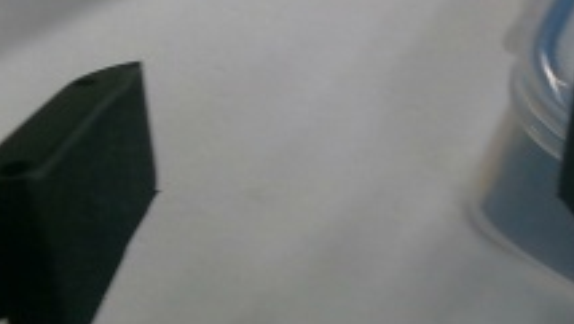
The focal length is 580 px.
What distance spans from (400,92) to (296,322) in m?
0.084

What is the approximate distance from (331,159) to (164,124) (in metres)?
0.053

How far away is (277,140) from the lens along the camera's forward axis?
0.592ft

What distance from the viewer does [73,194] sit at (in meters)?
0.080

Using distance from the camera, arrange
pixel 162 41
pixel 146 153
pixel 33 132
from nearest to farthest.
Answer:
pixel 33 132 → pixel 146 153 → pixel 162 41

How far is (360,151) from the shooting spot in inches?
7.06

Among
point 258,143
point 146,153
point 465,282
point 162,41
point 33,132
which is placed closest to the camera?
point 33,132

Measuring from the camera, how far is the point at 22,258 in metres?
0.076

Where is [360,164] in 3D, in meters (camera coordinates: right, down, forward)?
(0.023, 0.001, 0.177)

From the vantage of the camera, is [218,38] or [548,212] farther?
[218,38]

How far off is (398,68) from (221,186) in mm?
74

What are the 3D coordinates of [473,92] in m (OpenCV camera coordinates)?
(0.063, -0.024, 0.193)

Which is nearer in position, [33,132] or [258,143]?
[33,132]

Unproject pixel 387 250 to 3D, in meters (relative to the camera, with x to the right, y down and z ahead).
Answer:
(0.028, 0.024, 0.162)

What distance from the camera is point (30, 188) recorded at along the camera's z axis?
0.072 meters

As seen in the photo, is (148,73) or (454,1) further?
(454,1)

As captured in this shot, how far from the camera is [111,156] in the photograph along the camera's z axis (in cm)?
9.1

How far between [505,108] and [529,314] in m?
0.069

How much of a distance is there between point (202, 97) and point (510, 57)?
110 millimetres

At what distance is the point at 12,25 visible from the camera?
0.203m

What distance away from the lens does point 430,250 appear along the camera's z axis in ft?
0.534

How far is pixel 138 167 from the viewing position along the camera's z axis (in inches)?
3.97

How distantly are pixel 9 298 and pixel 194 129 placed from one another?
107 millimetres
